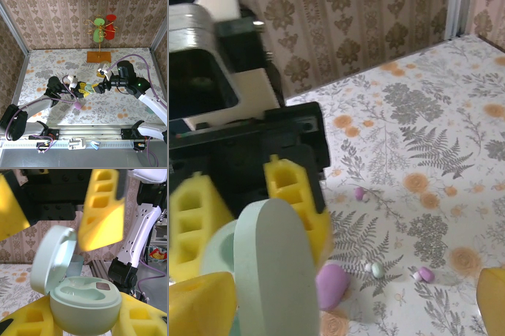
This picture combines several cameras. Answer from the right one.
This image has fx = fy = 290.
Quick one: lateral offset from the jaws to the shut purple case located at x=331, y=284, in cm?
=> left: 2.8
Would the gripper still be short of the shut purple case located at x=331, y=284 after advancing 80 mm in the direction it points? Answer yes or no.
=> Yes
